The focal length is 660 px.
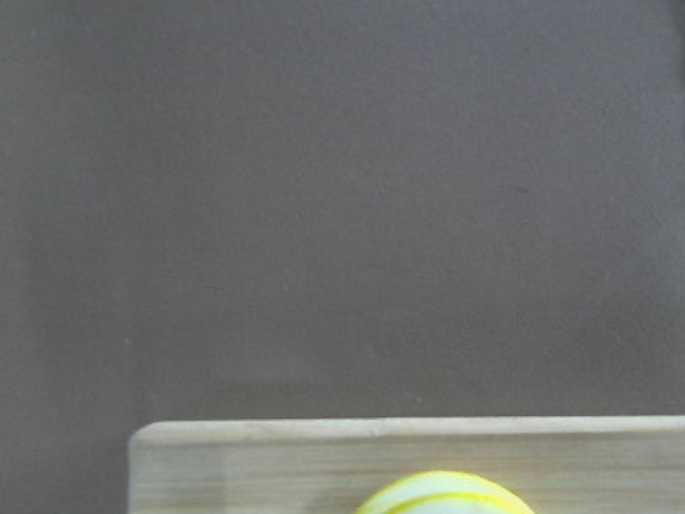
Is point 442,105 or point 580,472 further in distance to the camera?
point 442,105

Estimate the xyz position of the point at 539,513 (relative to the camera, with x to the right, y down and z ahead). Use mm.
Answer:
(50, 66, 166)

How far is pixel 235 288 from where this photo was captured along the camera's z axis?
193 mm

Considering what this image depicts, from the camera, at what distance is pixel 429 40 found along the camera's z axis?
0.637ft

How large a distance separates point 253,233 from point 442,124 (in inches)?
2.53

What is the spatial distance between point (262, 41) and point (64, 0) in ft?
0.206

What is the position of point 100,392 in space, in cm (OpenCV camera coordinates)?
(-7.0, 3.9, 19.4)

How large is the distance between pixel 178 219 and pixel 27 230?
0.045 m

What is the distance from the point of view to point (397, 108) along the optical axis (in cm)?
19.3

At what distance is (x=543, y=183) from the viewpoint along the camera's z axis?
0.188 m

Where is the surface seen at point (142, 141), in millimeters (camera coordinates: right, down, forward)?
(-59, -35, 199)

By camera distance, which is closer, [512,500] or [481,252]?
[512,500]

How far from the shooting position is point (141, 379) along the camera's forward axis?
0.634 ft

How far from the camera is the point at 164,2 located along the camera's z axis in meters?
0.202

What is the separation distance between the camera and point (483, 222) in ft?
0.619

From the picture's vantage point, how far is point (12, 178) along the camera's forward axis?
20.2cm

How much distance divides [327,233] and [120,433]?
8.3cm

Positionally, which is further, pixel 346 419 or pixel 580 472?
pixel 346 419

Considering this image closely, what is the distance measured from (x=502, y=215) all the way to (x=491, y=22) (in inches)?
2.28

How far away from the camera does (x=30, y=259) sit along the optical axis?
7.83 inches

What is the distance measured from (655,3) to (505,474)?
14.2 cm
